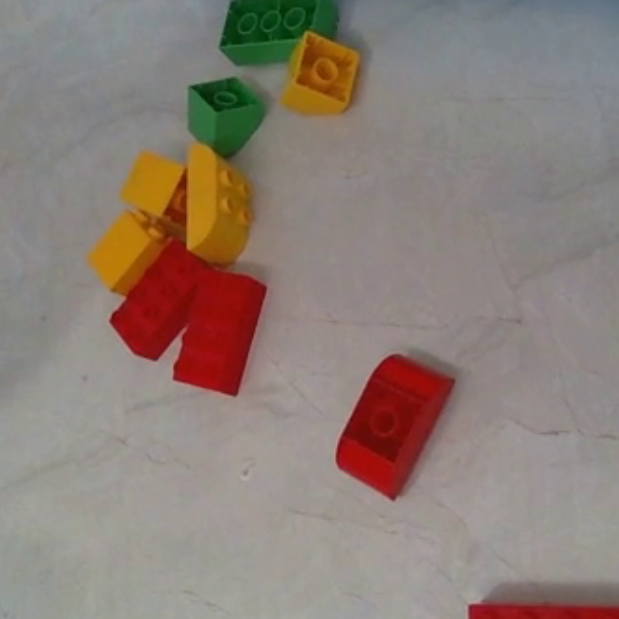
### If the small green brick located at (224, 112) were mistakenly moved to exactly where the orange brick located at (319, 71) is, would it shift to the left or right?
Right

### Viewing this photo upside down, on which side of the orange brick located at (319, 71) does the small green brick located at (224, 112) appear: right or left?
Right

